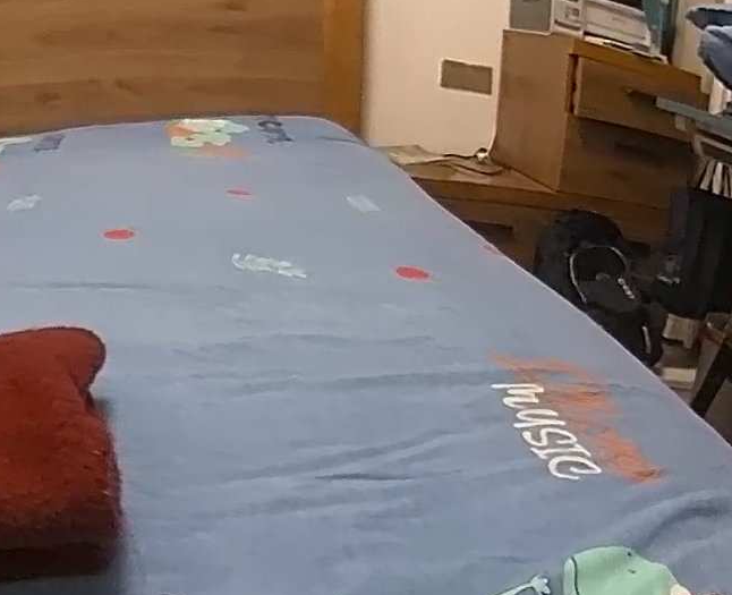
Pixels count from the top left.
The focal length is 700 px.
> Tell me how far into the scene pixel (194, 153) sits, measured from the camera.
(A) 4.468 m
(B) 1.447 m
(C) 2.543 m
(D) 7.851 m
B
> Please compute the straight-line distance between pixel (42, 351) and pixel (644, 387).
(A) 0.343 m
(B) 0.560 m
B
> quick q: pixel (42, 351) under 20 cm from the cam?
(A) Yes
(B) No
B
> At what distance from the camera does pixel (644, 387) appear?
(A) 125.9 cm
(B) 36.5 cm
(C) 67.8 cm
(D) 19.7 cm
C
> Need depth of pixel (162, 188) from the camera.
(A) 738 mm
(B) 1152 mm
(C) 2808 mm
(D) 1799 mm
B
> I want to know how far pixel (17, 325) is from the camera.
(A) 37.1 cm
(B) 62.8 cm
B
